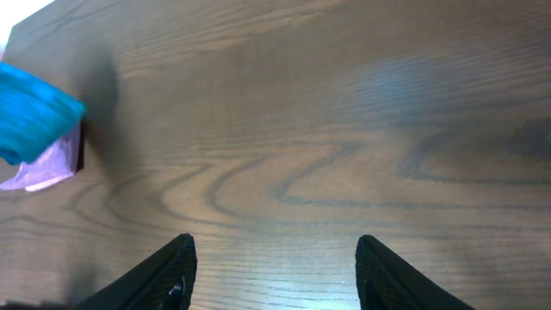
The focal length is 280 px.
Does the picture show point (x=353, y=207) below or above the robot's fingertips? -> above
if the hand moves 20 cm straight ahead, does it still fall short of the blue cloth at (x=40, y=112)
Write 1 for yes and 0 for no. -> 1
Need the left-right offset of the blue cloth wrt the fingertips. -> left: 32.8 cm
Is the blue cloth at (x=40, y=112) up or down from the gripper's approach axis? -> down
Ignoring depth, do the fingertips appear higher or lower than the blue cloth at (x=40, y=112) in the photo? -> lower
